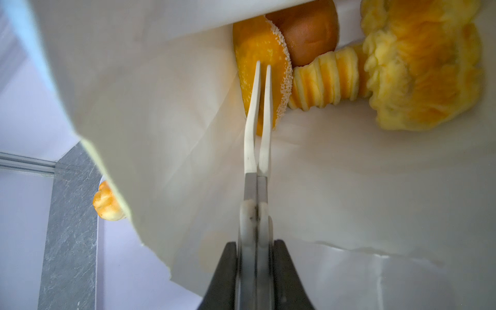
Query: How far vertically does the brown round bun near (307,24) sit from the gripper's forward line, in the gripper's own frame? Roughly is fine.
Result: 114 mm up
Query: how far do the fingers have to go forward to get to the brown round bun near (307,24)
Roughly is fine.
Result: approximately 128 mm
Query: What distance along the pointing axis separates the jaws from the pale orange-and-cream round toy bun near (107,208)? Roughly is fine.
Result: approximately 179 mm
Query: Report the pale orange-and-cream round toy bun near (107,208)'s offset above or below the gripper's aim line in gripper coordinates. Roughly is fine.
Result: 135 mm down
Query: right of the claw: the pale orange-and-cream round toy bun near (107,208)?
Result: no
